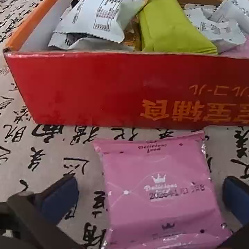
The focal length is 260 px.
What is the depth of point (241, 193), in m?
0.12
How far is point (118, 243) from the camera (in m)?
0.12
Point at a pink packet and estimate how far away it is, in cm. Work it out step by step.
Position in the image: (160, 192)
Edge pixels: (105, 198), (214, 190)
Size in pixels = √((214 − 105)² + (198 − 190)²) = 109 px
True size ≈ 5.9 cm
Depth = focal length × true size ÷ size in pixels = 260 × 5.9 ÷ 109 = 14.1 cm
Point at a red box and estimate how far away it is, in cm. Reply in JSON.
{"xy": [190, 95], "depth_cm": 15.9}
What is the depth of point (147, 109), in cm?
17.1
